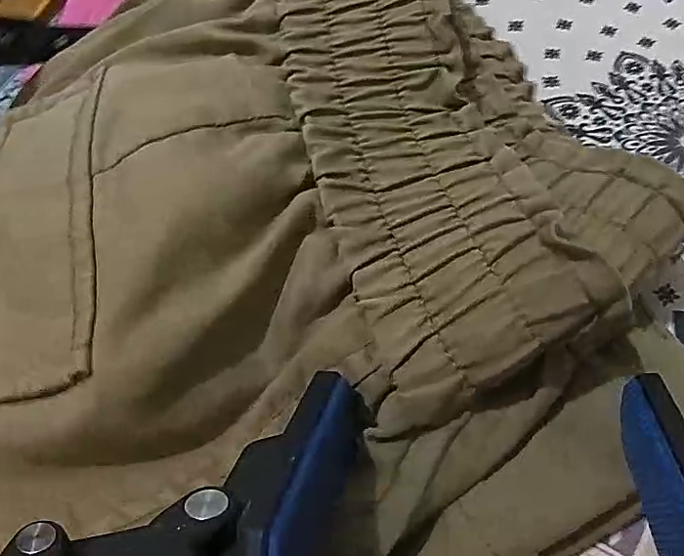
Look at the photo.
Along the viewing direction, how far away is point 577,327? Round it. Close to 12 cm.
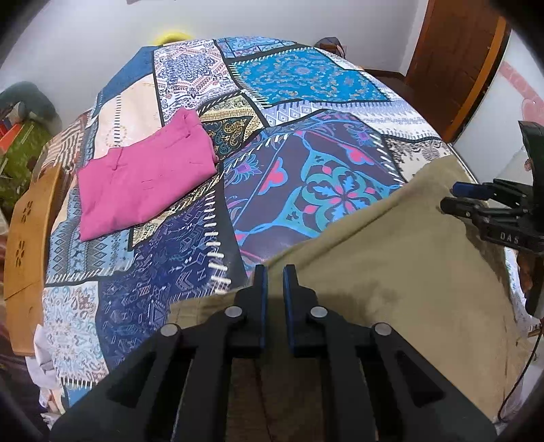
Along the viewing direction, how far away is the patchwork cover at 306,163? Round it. Close to 19 cm.
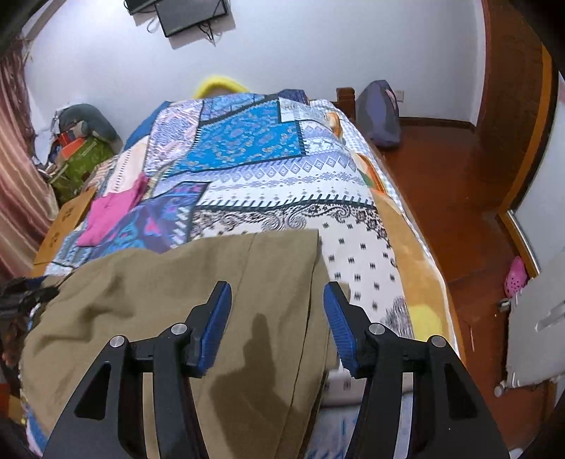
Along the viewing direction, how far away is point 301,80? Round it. Close to 115 cm.
